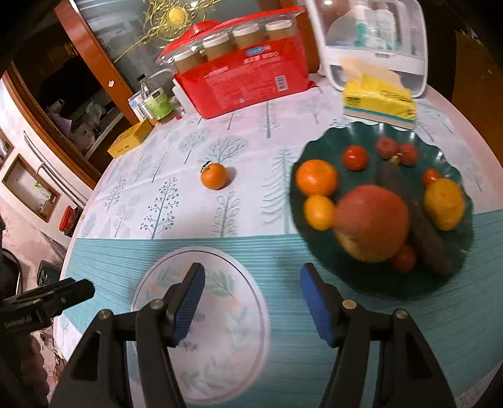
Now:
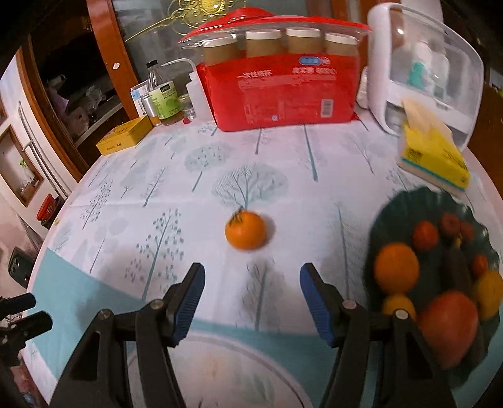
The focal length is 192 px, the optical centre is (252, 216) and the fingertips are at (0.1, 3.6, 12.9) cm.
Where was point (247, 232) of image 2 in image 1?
[213, 175]
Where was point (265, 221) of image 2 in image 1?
[230, 170]
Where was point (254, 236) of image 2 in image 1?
[219, 178]
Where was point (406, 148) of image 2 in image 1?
[345, 97]
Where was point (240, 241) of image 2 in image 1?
[210, 182]
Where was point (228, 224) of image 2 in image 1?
[201, 172]
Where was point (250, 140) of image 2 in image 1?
[225, 121]
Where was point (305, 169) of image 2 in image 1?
[262, 131]
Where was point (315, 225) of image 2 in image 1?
[265, 166]
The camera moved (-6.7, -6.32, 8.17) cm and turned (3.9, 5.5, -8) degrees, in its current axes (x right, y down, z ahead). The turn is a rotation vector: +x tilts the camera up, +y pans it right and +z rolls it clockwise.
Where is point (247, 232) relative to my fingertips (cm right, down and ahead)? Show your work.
In image 1: (213, 175)
Lens distortion: small
Without the rotation = (213, 175) rotated by (-3.9, -5.5, 8) degrees = (199, 181)
Disparity in y = 181 - 232 = -51 px
Pixels from centre = 181 - 216 = -35 px
Depth = (focal length * move down - pixels from centre * move ahead) / disparity = (192 * (-6.32) - (-35) * 8.17) / (-51) = (-1213.44 - (-285.95)) / (-51) = -927.49 / (-51) = 18.2 cm
Right of the camera = (x - centre x) * depth / focal length = (247 - 252) * 18.2 / 192 = -0.5 cm
Down from the camera = (y - centre y) * depth / focal length = (232 - 216) * 18.2 / 192 = 1.5 cm
From the fingertips = (right, down, depth) - fingertips = (-0.5, 1.5, 18.2) - (0.1, 3.6, 12.9) = (-0.6, -2.1, 5.3) cm
Between the fingers? no
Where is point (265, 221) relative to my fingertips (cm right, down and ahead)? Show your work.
In image 1: (230, 170)
Lens distortion: small
Without the rotation = (230, 170) rotated by (-3.9, -5.5, 8) degrees = (217, 179)
Disparity in x = 217 - 265 = -48 px
Pixels from centre = 217 - 252 = -35 px
Depth = (focal length * move right - pixels from centre * move ahead) / disparity = (192 * (-6.7) - (-35) * 8.17) / (-48) = (-1286.4 - (-285.95)) / (-48) = -1000.45 / (-48) = 20.8 cm
Right of the camera = (x - centre x) * depth / focal length = (265 - 252) * 20.8 / 192 = 1.4 cm
Down from the camera = (y - centre y) * depth / focal length = (221 - 216) * 20.8 / 192 = 0.5 cm
From the fingertips = (right, down, depth) - fingertips = (1.4, 0.5, 20.8) - (0.1, 3.6, 12.9) = (1.3, -3.1, 7.9) cm
Between the fingers? no
